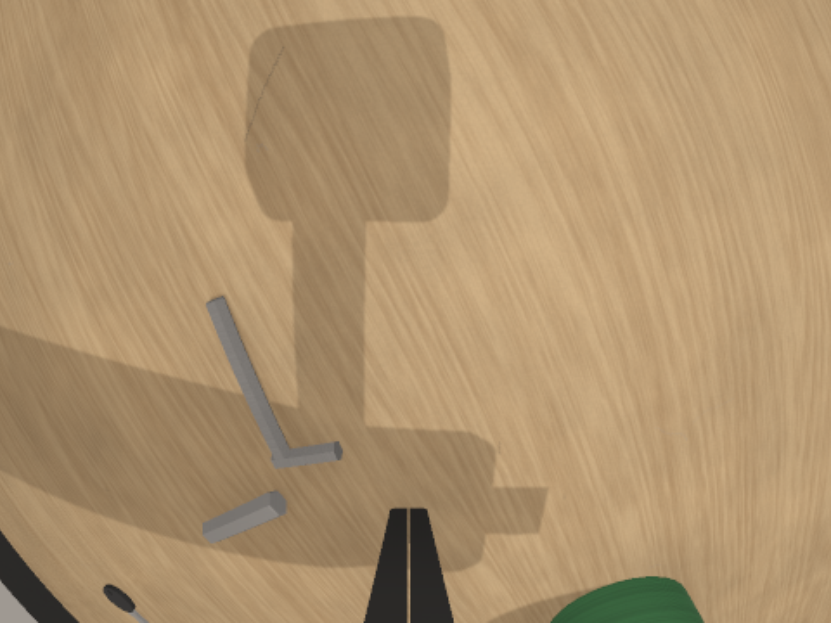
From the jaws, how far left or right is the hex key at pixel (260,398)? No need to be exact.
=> Left: 42mm.
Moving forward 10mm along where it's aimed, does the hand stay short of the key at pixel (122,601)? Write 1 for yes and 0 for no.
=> 1
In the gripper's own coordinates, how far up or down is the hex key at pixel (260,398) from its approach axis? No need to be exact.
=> Up: 37mm.
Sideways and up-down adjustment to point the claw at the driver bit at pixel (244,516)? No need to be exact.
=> Left: 54mm; down: 8mm.
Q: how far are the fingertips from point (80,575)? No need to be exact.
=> ~235mm.
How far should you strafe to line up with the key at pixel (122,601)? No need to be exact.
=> Left: 163mm.
